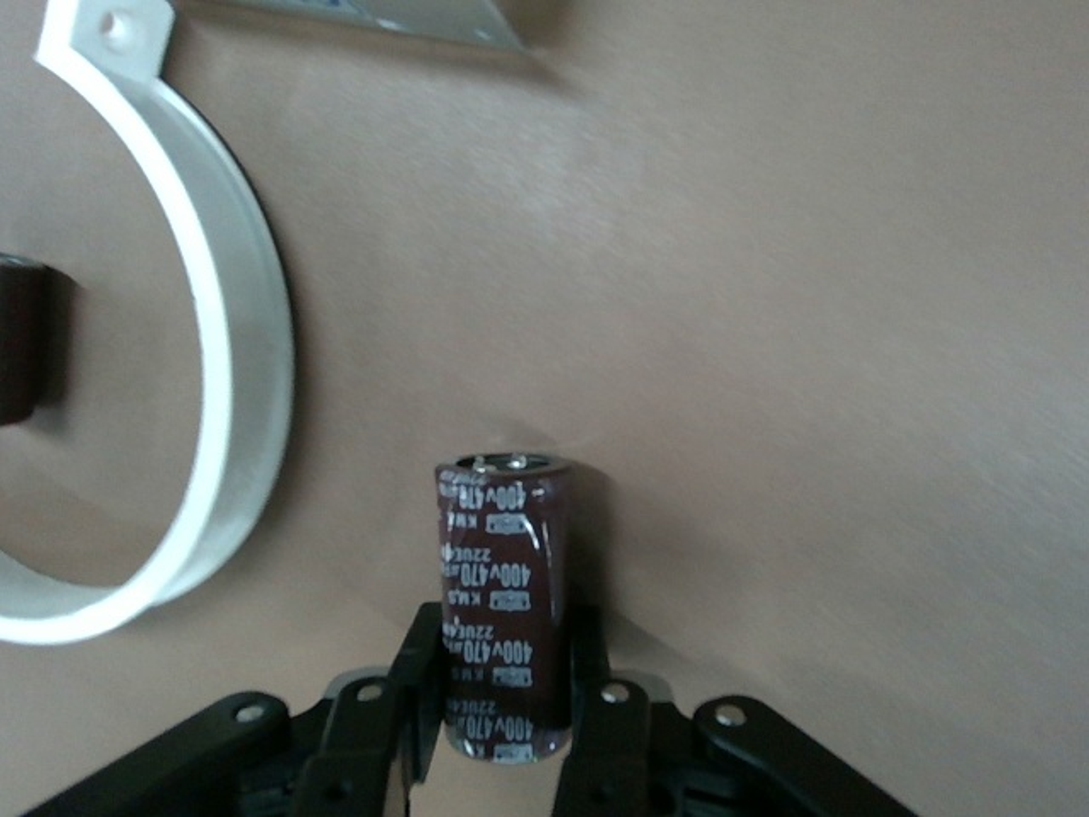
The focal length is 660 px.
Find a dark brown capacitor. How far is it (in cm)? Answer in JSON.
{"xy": [24, 279], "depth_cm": 18.0}
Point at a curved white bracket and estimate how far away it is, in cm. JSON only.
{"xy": [104, 46], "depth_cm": 15.3}
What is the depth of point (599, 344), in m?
0.147
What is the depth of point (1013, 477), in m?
0.129
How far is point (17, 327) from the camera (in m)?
0.181
